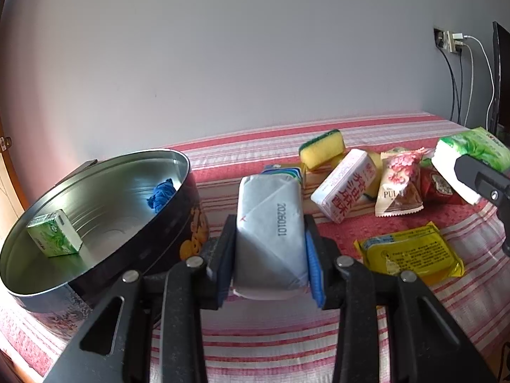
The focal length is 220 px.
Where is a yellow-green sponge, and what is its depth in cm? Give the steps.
Pixel: (317, 151)
Edges: (301, 160), (342, 136)
Apparent span = sqrt((342 - 301)**2 + (160 - 136)**2) = 48 px
True span ~ 5.5 cm
Depth = focal length * true span / apparent span = 220 * 5.5 / 48 = 25.2 cm
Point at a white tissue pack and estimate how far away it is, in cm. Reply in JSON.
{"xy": [270, 258], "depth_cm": 9.3}
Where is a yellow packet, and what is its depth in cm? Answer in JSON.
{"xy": [419, 250], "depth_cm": 11.9}
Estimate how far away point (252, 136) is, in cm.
48.4
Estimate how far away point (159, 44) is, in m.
0.426
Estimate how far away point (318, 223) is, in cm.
19.6
